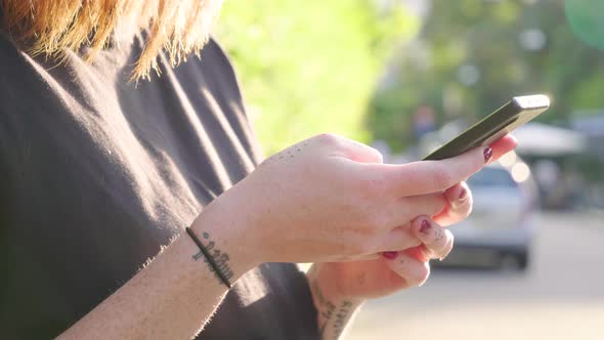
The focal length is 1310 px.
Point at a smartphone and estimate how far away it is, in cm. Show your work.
Pixel: (493, 126)
Edges: (424, 160), (547, 97)
Size in pixels = sqrt((547 - 424)**2 + (160 - 97)**2) = 138 px
Actual size ~ 8.5 cm
Distance from the camera = focal length * actual size / size in pixels = 1310 * 8.5 / 138 = 80.7 cm
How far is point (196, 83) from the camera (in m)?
0.97
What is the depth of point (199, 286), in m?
0.77
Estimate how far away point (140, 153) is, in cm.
84.5
